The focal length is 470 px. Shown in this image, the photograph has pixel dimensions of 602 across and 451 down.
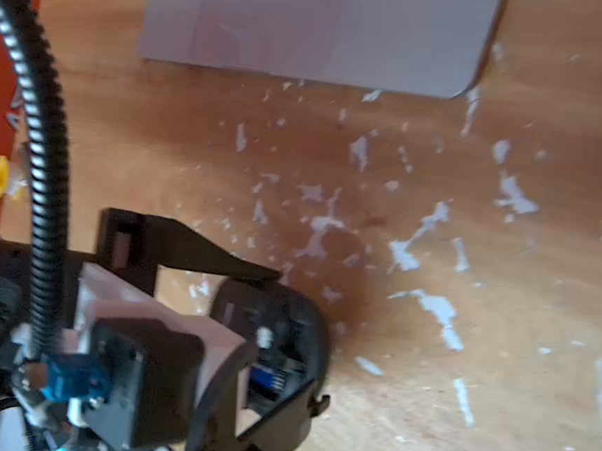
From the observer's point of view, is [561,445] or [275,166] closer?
[561,445]

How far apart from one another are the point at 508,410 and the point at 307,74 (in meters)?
0.198

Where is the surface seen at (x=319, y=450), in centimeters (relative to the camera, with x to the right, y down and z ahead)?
(0.8, 12.0, 27.9)

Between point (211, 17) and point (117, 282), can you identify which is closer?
point (117, 282)

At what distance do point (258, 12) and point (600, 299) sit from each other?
0.253m

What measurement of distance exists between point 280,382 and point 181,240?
8.9cm

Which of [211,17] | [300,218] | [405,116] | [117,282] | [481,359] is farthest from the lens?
[211,17]

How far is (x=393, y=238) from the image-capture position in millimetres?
263

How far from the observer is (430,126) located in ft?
0.842

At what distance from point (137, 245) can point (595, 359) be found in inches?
7.51

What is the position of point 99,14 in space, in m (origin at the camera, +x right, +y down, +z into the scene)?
(-0.228, -0.223, 0.491)

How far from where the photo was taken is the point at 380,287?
265mm

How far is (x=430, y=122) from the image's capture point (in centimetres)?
25.7

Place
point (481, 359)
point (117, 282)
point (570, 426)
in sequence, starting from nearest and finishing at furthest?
point (117, 282) → point (570, 426) → point (481, 359)

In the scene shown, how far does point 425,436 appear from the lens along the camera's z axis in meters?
0.246

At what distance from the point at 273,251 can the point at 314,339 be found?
0.249ft

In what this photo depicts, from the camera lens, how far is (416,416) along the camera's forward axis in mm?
250

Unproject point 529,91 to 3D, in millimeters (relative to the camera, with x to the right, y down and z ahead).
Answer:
(96, -55, 232)

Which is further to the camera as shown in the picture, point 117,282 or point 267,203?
point 267,203

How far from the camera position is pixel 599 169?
216 mm

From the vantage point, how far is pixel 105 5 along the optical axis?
483 mm

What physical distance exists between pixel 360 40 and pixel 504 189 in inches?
4.45

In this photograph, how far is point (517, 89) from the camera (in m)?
0.235
